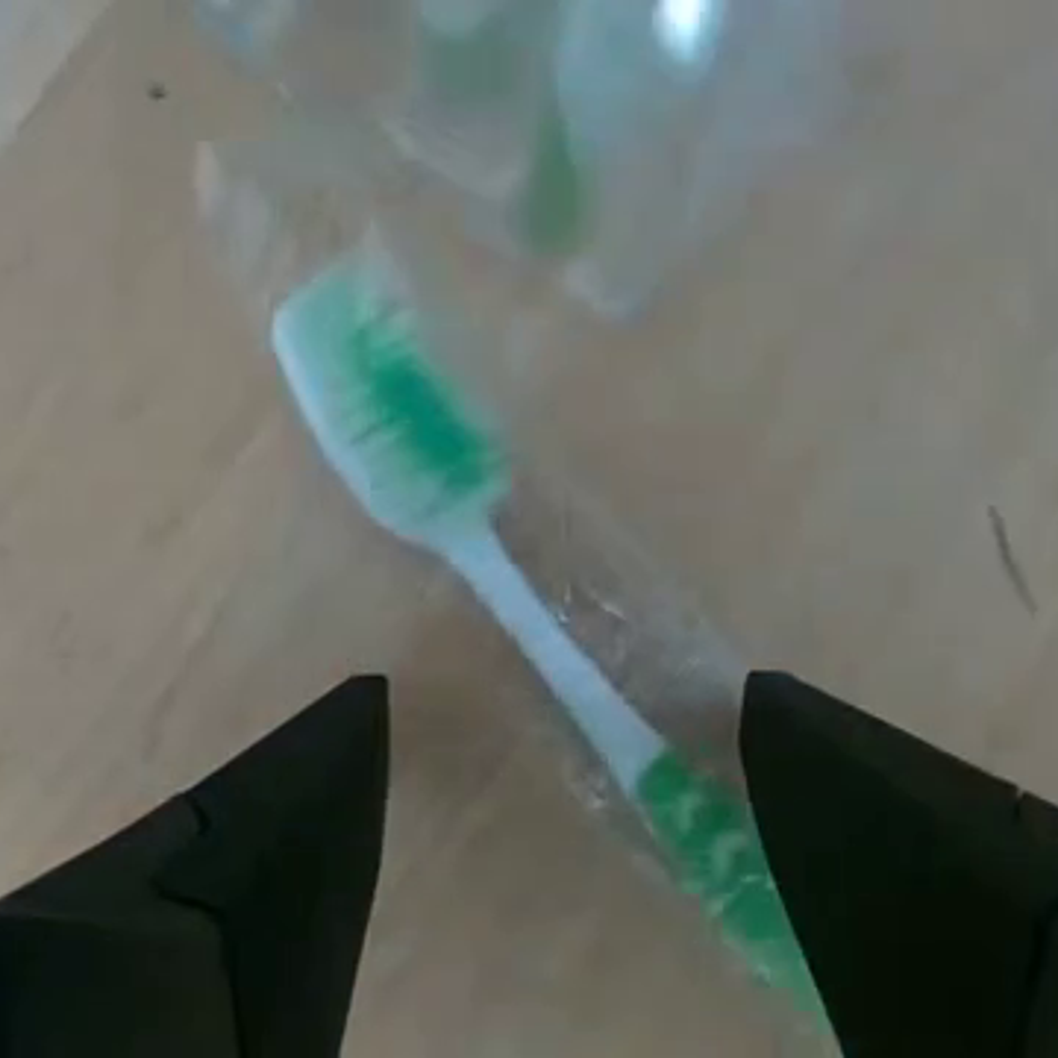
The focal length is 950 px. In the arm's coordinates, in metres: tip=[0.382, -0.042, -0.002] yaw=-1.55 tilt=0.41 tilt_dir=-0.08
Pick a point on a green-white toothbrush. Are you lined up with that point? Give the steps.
Green-white toothbrush: pixel (459, 527)
Spot straight below the gripper: (554, 698)
Error right in the image ≈ -0.012 m
Error up in the image ≈ 0.021 m
Image right, in the arm's axes = (cos(yaw), sin(yaw)) = (cos(-1.55), sin(-1.55)) = (0.021, -1.000)
Image up, in the arm's axes = (-sin(yaw), cos(yaw)) = (1.000, 0.021)
Move = error right × image right + error up × image up = -0.012 × (0.021, -1.000) + 0.021 × (1.000, 0.021) = (0.021, 0.012) m
New position = tip + move = (0.382, -0.042) + (0.021, 0.012) = (0.403, -0.030) m
Length of the move = √(0.021² + 0.012²) = 0.024 m
Lined up (within 0.02 m)? 0.024 ≥ 0.02, so no
